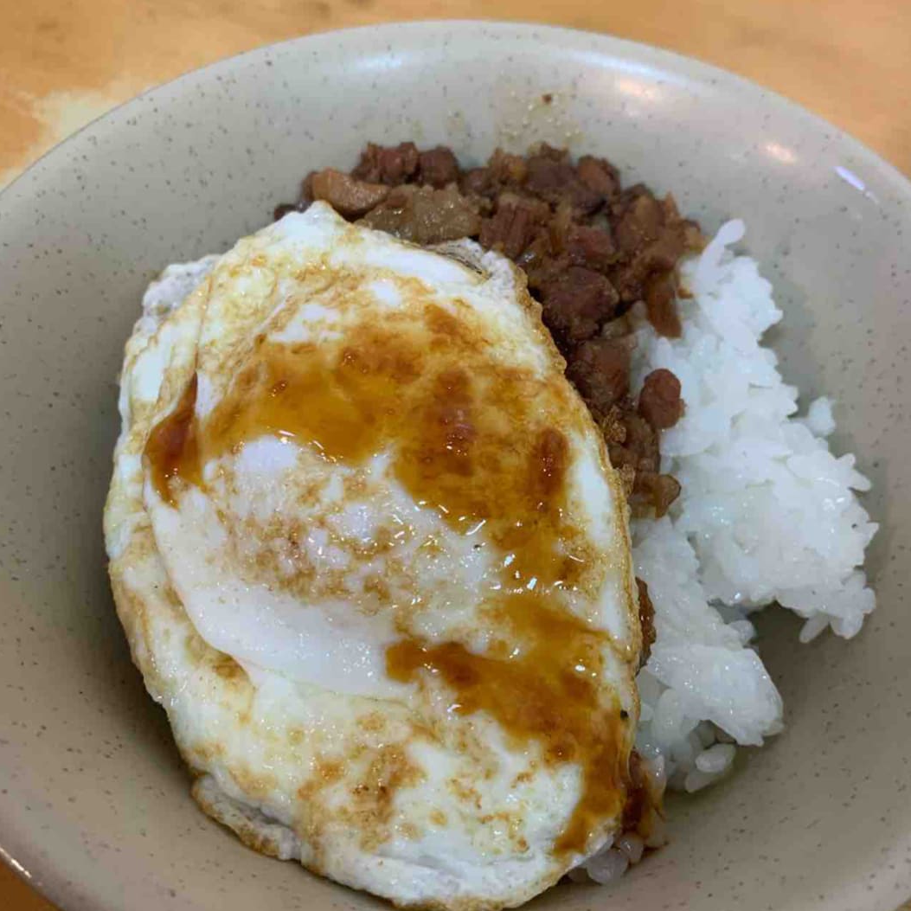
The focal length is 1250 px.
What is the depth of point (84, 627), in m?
0.176
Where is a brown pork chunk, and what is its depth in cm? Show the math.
Location: (425, 214)
Endpoints: (364, 216), (479, 216)
Apparent size = 479 - 364 = 115 px
Real size ~ 1.9 cm
Distance from the camera = focal length * real size / apparent size = 1250 * 1.9 / 115 = 20.7 cm
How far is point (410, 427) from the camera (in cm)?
16.7
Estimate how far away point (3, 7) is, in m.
0.259
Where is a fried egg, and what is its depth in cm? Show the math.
Location: (375, 561)
Endpoints: (266, 229), (495, 909)
Apparent size = sqrt((495 - 266)**2 + (909 - 229)**2) = 718 px
Real size ~ 9.5 cm
Distance from the camera = focal length * real size / apparent size = 1250 * 9.5 / 718 = 16.5 cm
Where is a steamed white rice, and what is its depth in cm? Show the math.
Location: (717, 526)
Endpoints: (686, 261), (759, 744)
Apparent size = sqrt((759 - 686)**2 + (744 - 261)**2) = 488 px
Real size ~ 7.9 cm
Distance from the camera = focal length * real size / apparent size = 1250 * 7.9 / 488 = 20.2 cm
